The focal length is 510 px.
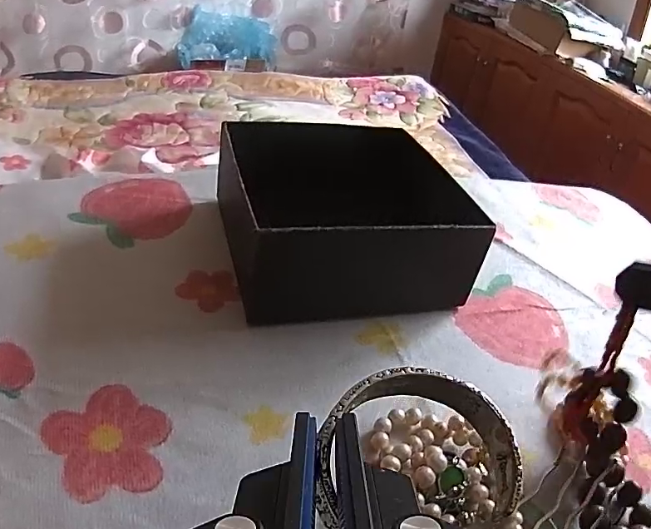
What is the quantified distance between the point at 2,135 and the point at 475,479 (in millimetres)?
1125

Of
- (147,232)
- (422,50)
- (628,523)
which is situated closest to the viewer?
(628,523)

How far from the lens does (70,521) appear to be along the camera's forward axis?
0.498 ft

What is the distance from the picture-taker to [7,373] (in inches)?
7.75

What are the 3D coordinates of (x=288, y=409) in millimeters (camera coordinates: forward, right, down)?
(213, -16, 62)

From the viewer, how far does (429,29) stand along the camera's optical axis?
2.152 m

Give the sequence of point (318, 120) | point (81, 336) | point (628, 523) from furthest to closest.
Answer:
point (318, 120) → point (81, 336) → point (628, 523)

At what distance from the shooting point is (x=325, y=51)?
2.080 m

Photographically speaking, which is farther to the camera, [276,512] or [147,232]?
[147,232]

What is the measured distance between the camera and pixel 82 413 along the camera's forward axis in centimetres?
19.0

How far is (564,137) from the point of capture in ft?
5.212

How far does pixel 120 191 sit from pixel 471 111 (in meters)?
1.984

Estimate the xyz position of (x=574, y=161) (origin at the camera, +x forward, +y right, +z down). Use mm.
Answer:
(1555, 835, -357)

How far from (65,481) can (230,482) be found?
0.065 m

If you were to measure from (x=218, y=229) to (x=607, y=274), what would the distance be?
28.9 centimetres

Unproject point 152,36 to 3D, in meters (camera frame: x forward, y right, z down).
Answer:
(1.835, -0.691, -0.929)

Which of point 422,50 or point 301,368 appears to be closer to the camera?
point 301,368

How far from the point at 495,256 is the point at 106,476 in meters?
0.279

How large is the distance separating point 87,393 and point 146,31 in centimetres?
199.1

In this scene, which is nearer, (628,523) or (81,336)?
(628,523)

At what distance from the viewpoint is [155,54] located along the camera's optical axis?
6.187ft

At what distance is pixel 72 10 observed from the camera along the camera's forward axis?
1639 millimetres

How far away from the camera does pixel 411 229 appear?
23.9cm
